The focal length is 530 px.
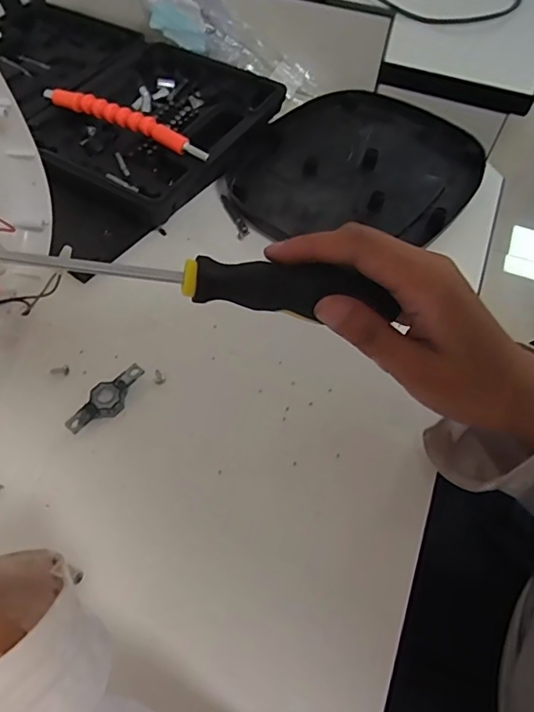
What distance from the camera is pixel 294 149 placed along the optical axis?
18.63 inches

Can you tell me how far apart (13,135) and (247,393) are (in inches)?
9.14

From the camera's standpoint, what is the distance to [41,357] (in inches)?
14.01

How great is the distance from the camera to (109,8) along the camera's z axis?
1.701 feet

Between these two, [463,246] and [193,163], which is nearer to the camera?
[193,163]

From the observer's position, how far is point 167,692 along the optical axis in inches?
10.49

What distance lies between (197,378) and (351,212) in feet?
0.658

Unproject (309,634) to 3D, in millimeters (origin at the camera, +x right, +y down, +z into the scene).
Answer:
(22, 147, 296)

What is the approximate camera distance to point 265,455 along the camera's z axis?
0.332 m

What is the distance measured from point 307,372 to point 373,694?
0.177 m

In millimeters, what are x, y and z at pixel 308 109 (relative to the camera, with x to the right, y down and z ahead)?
(41, -242, 504)

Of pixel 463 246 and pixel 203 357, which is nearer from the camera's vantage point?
pixel 203 357

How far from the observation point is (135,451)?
0.327 m

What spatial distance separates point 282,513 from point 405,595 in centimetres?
7.8

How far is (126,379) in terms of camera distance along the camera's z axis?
1.127 feet

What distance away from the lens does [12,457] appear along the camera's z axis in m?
0.318

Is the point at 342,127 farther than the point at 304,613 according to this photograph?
Yes

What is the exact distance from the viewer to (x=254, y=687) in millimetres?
275

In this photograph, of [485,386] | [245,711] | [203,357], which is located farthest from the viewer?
[203,357]

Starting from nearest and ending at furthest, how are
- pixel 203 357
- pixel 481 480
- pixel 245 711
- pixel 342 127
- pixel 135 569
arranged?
pixel 245 711, pixel 135 569, pixel 481 480, pixel 203 357, pixel 342 127

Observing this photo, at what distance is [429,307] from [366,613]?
6.98 inches

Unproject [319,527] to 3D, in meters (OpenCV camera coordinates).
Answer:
(0.030, 0.100, 0.323)

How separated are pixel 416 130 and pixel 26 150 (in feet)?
1.189
